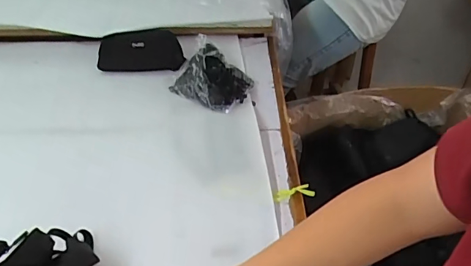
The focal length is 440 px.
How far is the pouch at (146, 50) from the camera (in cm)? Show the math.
Endpoints: (98, 51), (182, 50)
Real size ≈ 18.7 cm
Size in pixels = √((182 − 98)² + (51 − 50)²) = 84 px
Distance = focal length × real size / size in pixels = 440 × 18.7 / 84 = 98.0 cm
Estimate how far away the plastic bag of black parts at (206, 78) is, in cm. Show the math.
Endpoints: (184, 61), (247, 97)
Real size ≈ 15.1 cm
Size in pixels = √((247 − 184)² + (97 − 61)²) = 73 px
Distance = focal length × real size / size in pixels = 440 × 15.1 / 73 = 91.0 cm
